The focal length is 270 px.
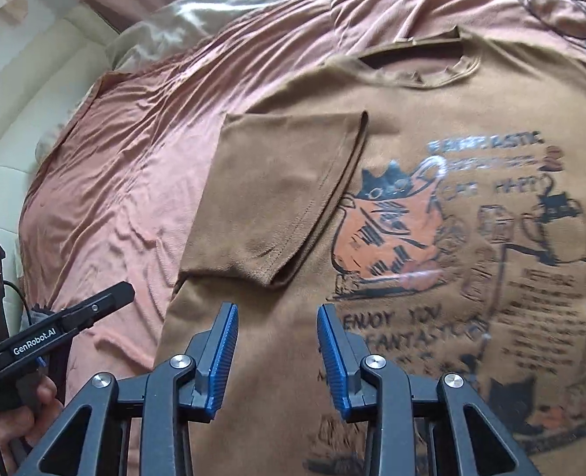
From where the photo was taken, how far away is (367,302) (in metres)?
0.168

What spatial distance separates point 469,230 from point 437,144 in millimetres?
73

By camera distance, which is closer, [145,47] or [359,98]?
[359,98]

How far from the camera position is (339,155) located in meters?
0.214

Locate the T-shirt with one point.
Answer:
(457,98)

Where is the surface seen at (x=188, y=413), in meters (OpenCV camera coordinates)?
(-0.029, 0.049, 0.063)

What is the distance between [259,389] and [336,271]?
0.099 meters

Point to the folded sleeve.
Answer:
(280, 191)

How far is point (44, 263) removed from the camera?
41.5cm

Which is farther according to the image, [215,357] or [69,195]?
[69,195]

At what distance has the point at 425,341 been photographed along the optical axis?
14.0cm

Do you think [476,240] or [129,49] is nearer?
[476,240]

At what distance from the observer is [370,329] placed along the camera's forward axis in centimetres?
15.9

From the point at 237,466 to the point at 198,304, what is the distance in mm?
136

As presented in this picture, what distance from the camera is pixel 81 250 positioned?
15.31 inches

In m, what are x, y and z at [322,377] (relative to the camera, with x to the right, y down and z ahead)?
(0.020, 0.088, 0.161)

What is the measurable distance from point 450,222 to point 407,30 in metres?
0.279

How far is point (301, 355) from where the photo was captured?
0.173m

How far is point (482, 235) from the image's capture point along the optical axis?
5.73 inches
